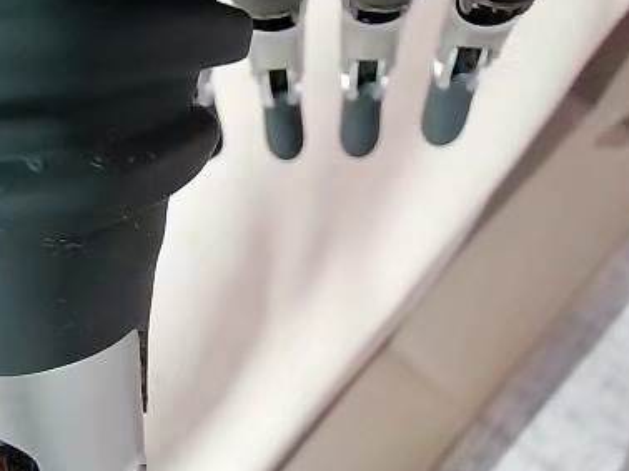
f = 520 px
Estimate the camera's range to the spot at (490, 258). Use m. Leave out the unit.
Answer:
0.379
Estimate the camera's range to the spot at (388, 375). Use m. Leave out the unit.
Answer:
0.362
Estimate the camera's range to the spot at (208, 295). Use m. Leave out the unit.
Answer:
0.261
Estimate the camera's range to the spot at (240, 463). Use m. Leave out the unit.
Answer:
0.312
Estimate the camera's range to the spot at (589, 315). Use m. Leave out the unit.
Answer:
0.600
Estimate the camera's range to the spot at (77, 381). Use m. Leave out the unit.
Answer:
0.059
